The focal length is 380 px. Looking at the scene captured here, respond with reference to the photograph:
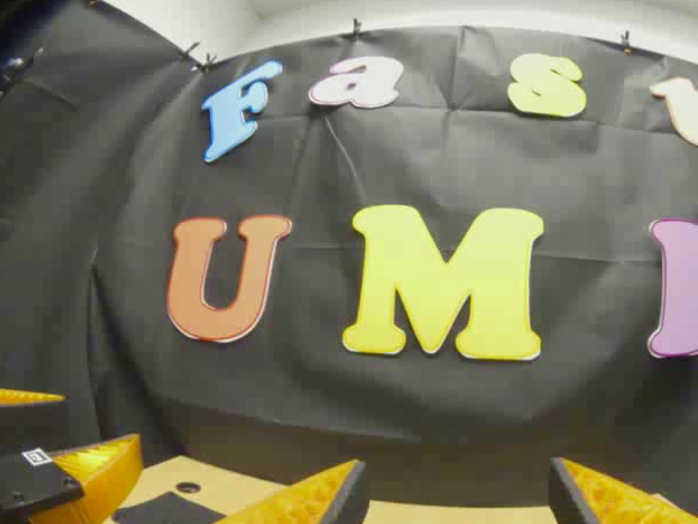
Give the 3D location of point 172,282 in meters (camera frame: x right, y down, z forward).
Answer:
(-0.417, 0.035, 0.795)

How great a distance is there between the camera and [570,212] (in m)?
0.608

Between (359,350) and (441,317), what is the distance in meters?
0.163

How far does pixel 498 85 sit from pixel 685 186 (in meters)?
0.502

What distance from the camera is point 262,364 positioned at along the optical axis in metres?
0.691

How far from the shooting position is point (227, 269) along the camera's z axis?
0.760 metres

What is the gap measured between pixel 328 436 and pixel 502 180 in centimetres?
65.7

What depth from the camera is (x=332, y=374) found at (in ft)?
2.134

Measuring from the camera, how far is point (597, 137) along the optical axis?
0.645 m

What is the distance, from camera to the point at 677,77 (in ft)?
1.952

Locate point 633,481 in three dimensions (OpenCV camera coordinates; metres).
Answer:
(0.542, 0.500, 0.445)

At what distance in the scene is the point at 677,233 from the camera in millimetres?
511

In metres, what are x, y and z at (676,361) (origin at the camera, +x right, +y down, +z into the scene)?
(0.599, 0.197, 0.460)

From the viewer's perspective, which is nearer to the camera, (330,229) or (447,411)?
(447,411)

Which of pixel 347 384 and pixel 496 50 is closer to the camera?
pixel 347 384

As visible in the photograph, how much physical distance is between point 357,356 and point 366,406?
0.107 m

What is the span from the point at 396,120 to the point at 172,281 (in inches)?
24.97

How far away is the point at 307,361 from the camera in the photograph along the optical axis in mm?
671

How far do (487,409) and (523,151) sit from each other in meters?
0.583

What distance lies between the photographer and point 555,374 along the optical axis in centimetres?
52.8

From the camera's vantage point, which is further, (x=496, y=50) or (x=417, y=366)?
(x=496, y=50)
